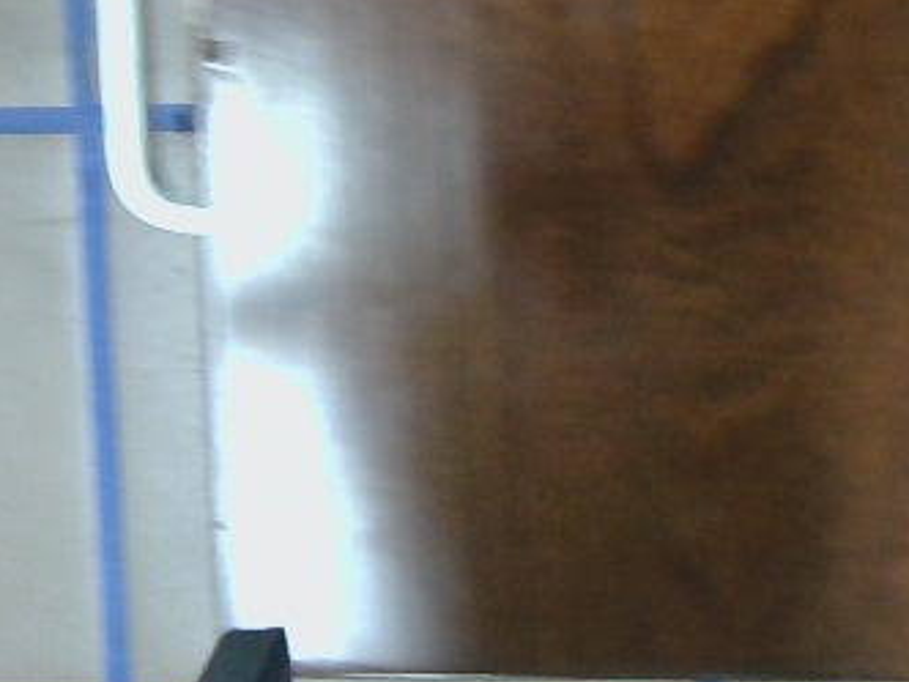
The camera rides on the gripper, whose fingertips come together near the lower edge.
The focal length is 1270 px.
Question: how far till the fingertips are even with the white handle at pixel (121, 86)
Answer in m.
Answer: 0.212 m.

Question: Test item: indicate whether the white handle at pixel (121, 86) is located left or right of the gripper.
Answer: Left.

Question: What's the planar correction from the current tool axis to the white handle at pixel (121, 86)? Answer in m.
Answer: Left by 0.143 m, up by 0.065 m.

